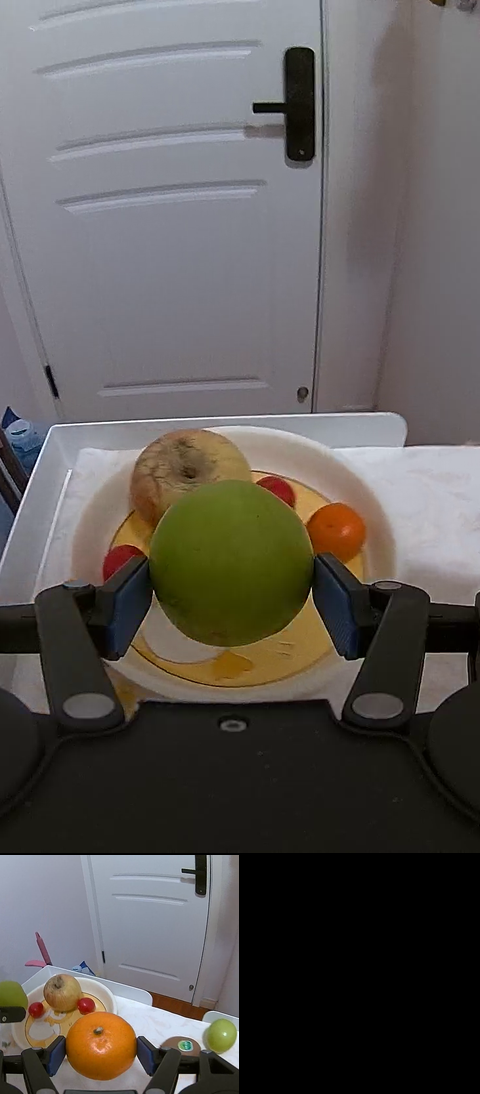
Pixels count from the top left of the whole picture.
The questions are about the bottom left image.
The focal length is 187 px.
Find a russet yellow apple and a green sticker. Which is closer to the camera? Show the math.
Russet yellow apple: pixel (62, 993), depth: about 33.5 cm
Green sticker: pixel (182, 1044), depth: about 24.7 cm
Comparison: 24.7 < 33.5
Closer to the camera: green sticker
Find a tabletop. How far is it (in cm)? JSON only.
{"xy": [160, 1016], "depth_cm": 33.5}
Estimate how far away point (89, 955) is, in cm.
144.5
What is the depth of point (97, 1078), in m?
0.126
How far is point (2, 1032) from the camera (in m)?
0.347
